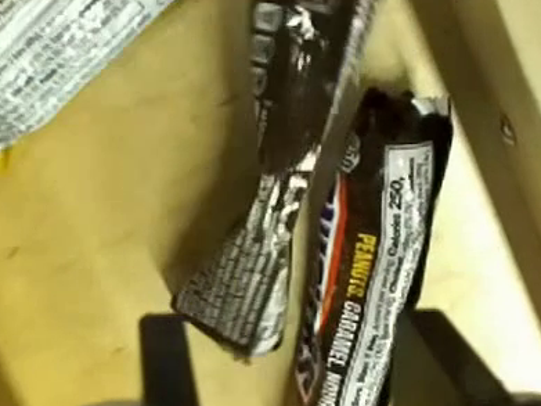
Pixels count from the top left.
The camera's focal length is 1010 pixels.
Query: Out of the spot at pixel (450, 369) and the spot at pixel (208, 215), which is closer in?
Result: spot at pixel (450, 369)
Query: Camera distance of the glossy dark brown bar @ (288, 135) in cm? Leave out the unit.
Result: 28.9
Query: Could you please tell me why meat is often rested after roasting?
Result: Resting helps the meat hold on to its juices when it is sliced.
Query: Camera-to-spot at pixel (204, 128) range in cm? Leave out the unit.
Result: 31.9
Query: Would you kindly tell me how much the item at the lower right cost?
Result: Sorry, the photo can't show its price.
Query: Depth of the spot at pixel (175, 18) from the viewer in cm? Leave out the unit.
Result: 31.1
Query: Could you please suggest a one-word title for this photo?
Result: Snacks
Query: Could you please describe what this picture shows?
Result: Several wrapped items, including a dark brown candy bar wrapper labelled with peanuts and caramel, lie on a pale yellowish surface, with dark gripper fingers at the bottom edge.
